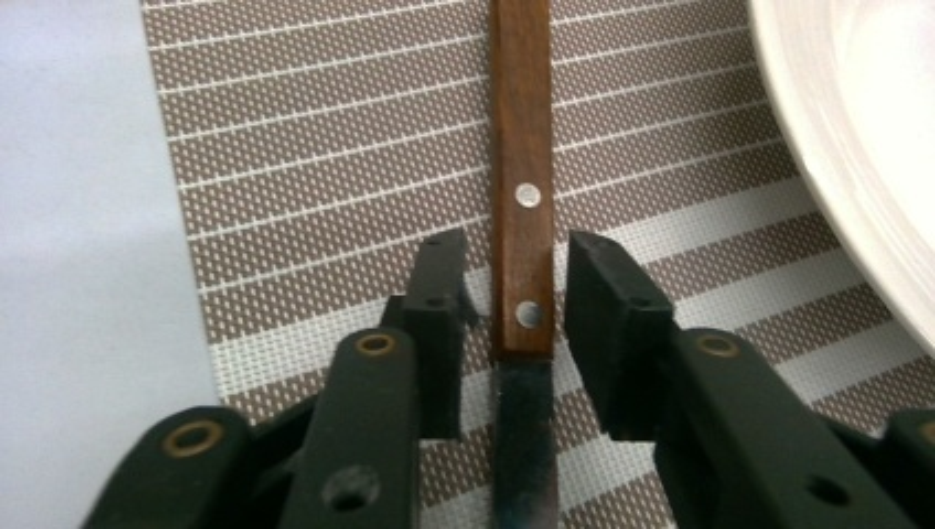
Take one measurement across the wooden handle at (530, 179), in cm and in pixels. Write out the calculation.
True size ≈ 1.1 cm
Edges: (495, 179), (550, 179)
Size in the image = 550 − 495 = 55 px
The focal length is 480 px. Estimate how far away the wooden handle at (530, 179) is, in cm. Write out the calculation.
Depth = focal length × true size / size in the image = 480 × 1.1 / 55 = 9.6 cm
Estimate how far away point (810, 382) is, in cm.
12.1
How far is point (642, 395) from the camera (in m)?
0.07
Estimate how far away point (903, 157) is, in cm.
13.8
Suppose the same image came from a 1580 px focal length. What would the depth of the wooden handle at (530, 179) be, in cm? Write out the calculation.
Depth = focal length × true size / size in the image = 1580 × 1.1 / 55 = 31.6 cm
